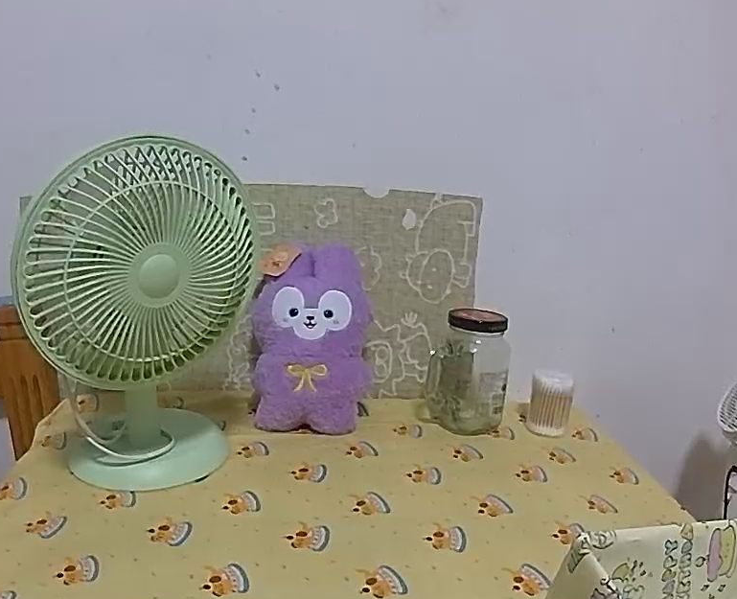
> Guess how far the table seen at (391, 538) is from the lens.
Somewhere near 18.2 inches.
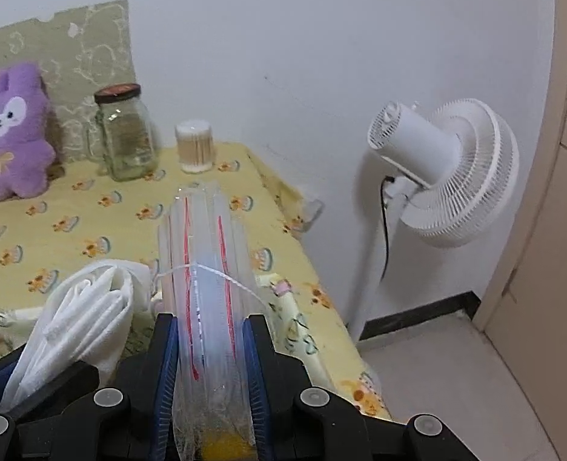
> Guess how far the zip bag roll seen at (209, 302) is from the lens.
Somewhere near 4.6 inches.
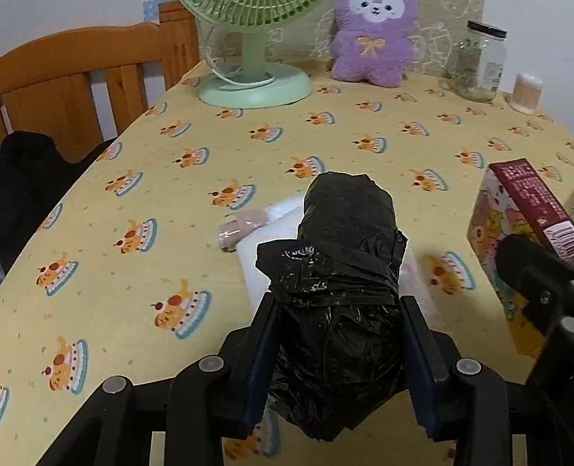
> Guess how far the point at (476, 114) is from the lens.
Somewhere near 16.9 inches.
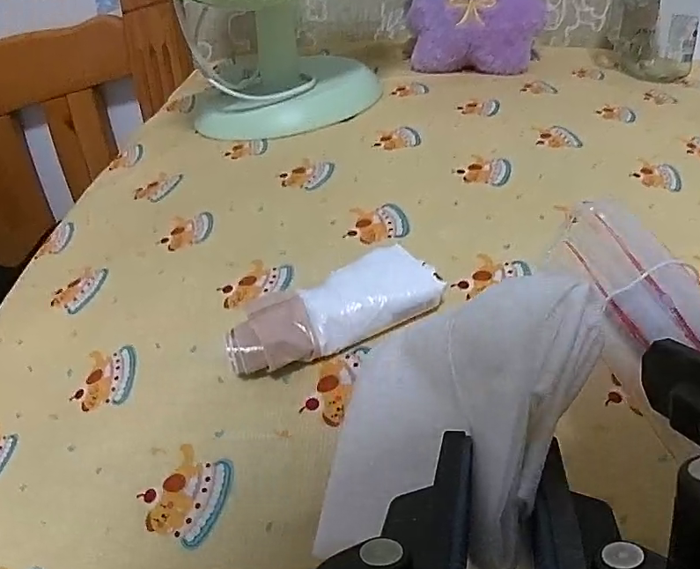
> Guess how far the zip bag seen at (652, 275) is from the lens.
Somewhere near 5.1 inches.
